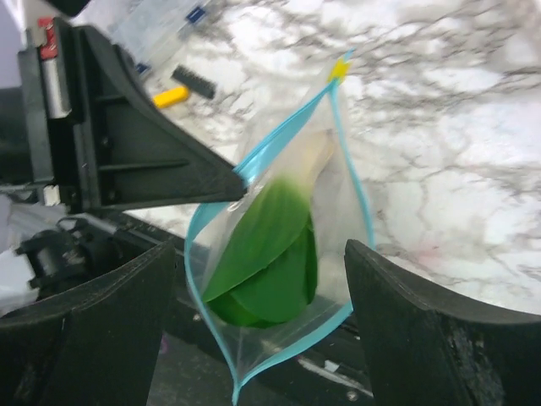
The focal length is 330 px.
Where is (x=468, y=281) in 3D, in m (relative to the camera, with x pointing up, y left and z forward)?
(-0.084, -0.216, 0.362)

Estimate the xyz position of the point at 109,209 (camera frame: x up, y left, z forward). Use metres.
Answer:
(-0.002, 0.089, 0.181)

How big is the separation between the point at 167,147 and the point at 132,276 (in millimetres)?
105

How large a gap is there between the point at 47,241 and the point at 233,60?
0.35 m

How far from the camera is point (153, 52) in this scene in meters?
0.47

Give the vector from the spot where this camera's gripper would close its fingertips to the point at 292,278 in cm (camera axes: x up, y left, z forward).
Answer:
(-3.8, -2.1, 11.1)

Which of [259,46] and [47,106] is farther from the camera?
[259,46]

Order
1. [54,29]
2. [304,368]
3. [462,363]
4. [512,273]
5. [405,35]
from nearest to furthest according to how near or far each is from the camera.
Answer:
1. [462,363]
2. [54,29]
3. [512,273]
4. [405,35]
5. [304,368]

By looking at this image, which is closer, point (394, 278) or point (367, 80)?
point (394, 278)

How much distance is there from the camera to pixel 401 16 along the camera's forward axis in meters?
0.38

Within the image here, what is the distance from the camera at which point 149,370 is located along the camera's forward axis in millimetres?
114

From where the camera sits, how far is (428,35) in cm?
36.5

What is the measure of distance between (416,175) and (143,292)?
13.56 inches

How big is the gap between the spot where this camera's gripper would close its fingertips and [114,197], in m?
0.10

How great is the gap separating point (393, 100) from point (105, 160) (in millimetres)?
322

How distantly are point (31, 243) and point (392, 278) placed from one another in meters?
0.48

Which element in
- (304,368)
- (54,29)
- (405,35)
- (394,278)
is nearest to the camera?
(394,278)

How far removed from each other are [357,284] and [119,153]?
149 mm

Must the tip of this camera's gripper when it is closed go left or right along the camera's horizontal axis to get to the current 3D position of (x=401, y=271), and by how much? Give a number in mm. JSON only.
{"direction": "right", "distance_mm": 46}

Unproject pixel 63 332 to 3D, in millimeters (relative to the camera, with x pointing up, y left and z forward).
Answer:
(-27, 43, 68)

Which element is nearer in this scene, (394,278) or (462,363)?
(462,363)

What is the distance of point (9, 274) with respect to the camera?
395 mm

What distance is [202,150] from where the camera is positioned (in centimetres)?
19.1

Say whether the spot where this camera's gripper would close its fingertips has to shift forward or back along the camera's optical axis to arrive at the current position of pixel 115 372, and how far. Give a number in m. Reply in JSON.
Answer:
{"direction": "back", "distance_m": 0.060}

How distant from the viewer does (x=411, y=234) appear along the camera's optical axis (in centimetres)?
38.2

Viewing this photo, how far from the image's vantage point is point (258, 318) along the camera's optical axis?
0.25 metres

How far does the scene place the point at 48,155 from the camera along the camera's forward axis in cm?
16.5
